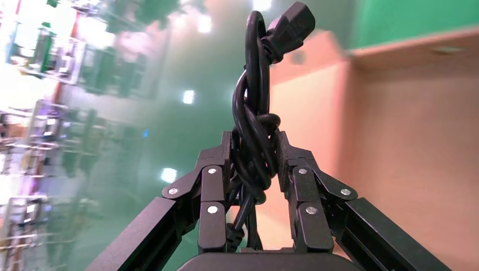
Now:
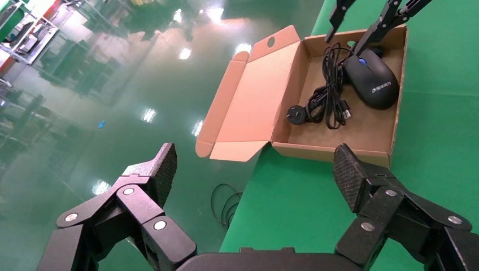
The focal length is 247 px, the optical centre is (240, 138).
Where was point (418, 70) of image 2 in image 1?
out of view
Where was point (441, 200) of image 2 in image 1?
out of view
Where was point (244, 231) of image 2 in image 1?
out of view
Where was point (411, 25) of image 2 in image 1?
out of view
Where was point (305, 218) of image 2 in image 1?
out of view
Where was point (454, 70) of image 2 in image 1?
out of view
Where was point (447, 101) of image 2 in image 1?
out of view
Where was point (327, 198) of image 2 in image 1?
out of view
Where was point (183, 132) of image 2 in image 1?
hidden
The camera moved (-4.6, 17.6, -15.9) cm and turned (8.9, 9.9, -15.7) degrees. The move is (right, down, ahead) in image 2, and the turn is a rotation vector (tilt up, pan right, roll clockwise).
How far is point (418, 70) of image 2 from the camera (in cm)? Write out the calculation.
Match in image 1: out of view, so can't triangulate
Depth by eye ≈ 40.5 cm
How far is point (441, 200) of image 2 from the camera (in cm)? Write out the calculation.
Match in image 1: out of view, so can't triangulate
Depth by eye ≈ 32.1 cm
